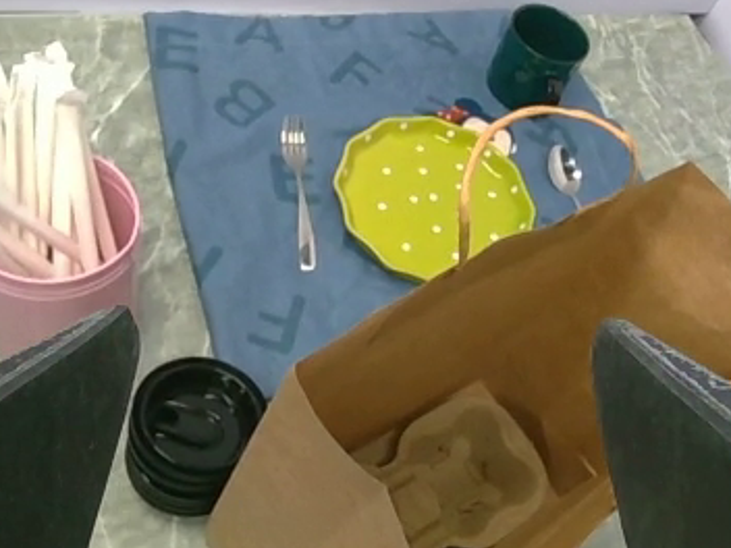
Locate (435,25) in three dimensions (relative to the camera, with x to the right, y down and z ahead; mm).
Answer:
(80, -285, 919)

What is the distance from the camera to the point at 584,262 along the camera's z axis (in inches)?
18.99

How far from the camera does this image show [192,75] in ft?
2.579

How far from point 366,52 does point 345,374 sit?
0.540 m

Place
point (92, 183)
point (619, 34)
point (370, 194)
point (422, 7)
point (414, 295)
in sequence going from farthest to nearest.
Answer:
1. point (619, 34)
2. point (422, 7)
3. point (370, 194)
4. point (92, 183)
5. point (414, 295)

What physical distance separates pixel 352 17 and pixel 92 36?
0.902 feet

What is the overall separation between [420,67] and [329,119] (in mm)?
139

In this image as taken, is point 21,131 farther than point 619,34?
No

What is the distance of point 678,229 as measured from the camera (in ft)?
1.487

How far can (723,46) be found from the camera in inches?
42.34

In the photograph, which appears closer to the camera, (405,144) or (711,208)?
(711,208)

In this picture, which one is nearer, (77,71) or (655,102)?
(77,71)

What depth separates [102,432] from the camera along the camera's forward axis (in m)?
0.136

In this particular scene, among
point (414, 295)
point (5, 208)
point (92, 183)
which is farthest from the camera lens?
point (92, 183)

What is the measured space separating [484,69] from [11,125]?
21.63 inches

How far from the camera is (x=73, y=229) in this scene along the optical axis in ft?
1.790

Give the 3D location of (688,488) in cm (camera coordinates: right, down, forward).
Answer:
(4.1, 2.7, 10.2)

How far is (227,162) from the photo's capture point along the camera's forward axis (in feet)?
2.439

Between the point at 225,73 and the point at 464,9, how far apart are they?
31.7cm

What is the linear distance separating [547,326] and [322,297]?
0.230 m

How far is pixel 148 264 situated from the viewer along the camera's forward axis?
0.678 metres

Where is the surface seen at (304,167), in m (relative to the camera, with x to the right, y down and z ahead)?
(-0.057, -0.101, 0.762)

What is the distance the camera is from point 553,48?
2.871ft
